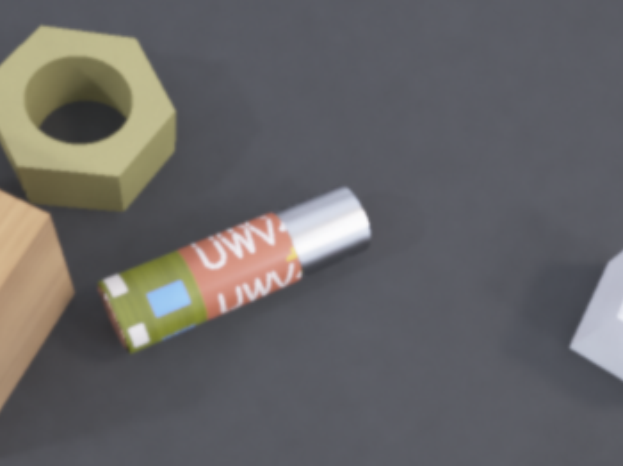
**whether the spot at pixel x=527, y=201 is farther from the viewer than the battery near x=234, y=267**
Yes

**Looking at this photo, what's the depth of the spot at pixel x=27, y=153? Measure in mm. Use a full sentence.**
Seen from the camera, the spot at pixel x=27, y=153 lies at a depth of 206 millimeters.

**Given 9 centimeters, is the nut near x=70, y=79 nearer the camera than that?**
No

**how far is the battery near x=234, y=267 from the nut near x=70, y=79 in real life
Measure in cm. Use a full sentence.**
distance from the nut near x=70, y=79 to the battery near x=234, y=267 is roughly 7 centimeters

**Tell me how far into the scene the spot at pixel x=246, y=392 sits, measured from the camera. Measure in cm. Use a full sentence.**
The spot at pixel x=246, y=392 sits 21 centimeters from the camera.

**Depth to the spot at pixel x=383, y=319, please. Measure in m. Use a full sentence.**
Looking through the camera, the spot at pixel x=383, y=319 is about 0.22 meters away.

